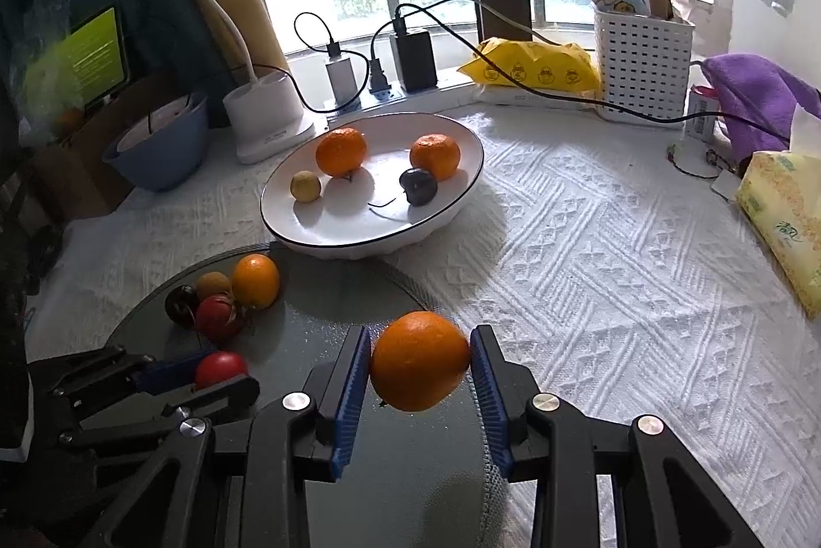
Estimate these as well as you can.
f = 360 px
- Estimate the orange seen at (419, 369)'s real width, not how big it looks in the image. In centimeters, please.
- 3.6 cm.
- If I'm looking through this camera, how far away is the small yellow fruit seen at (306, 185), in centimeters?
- 27.5 cm.
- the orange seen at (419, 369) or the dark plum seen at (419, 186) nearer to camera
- The orange.
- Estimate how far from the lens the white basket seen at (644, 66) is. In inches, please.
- 10.1 in.
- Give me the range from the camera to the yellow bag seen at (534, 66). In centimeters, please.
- 31.4 cm.
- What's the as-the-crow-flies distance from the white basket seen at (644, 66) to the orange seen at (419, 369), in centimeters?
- 33.1 cm.
